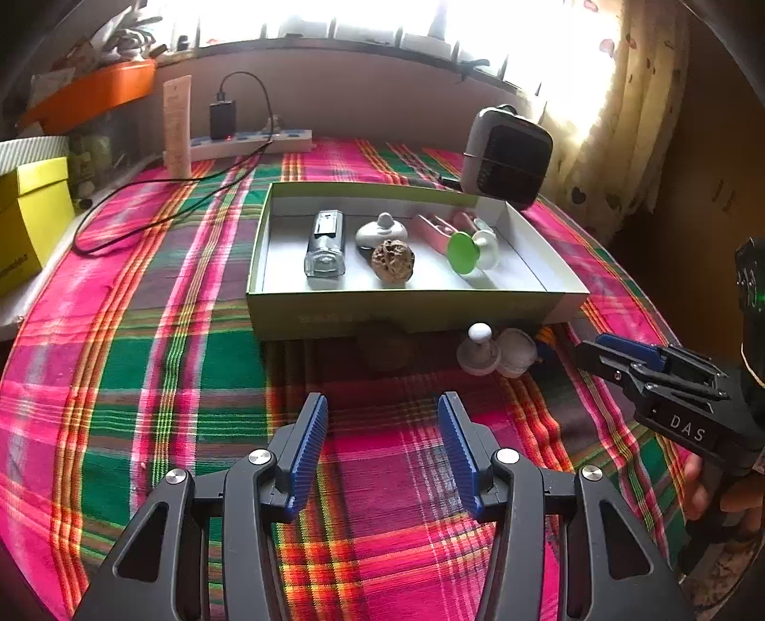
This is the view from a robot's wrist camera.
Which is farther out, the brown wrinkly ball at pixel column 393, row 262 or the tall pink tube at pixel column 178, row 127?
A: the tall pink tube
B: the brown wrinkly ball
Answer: A: the tall pink tube
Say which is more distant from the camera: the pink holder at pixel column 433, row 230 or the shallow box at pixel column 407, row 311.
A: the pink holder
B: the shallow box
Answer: A: the pink holder
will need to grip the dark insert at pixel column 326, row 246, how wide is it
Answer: 2.4 centimeters
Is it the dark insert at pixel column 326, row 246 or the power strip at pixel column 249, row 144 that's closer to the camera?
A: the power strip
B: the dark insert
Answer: B: the dark insert
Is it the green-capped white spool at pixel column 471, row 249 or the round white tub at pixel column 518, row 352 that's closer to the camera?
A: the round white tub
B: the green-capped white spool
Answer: A: the round white tub
